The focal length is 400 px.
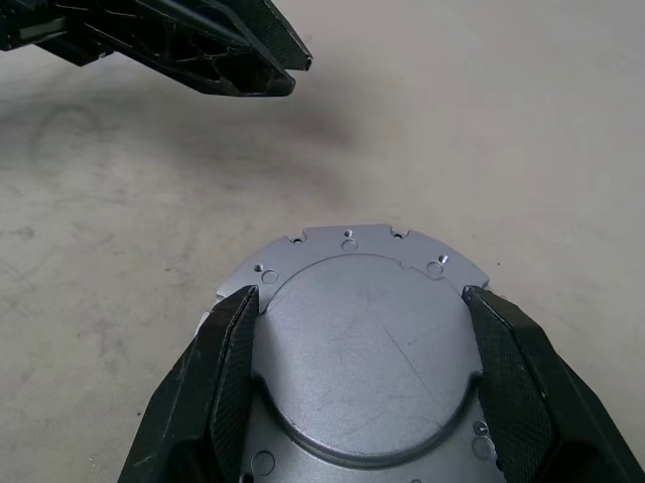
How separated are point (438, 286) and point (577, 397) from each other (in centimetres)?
4.2

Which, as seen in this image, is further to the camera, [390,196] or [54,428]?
[390,196]

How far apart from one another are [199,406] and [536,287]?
0.114 meters

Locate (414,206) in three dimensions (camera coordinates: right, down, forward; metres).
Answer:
(0.036, -0.013, 0.156)

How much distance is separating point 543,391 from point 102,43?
154 mm

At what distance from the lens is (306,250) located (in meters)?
0.113

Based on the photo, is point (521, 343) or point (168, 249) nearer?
point (521, 343)

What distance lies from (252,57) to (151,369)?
9.2 cm

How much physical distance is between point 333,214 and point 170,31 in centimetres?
7.9

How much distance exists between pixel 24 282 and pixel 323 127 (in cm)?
12.9

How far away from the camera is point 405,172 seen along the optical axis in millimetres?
167

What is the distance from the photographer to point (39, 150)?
0.172 metres

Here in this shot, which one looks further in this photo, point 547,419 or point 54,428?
point 54,428

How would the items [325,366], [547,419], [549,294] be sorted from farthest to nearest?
[549,294], [325,366], [547,419]

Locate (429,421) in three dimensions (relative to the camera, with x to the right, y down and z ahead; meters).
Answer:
(0.022, 0.037, 0.082)

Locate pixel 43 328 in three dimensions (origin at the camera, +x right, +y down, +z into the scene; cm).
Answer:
(-8.5, 2.7, 12.0)

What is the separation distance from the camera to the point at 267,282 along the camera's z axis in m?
0.108

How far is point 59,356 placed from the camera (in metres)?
0.115

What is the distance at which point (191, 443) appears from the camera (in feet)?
0.200

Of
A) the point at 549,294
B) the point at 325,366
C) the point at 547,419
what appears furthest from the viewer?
the point at 549,294

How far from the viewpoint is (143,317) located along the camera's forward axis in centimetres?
12.5

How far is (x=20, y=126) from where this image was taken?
181 mm

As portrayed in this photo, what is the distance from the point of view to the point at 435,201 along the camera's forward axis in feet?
0.518
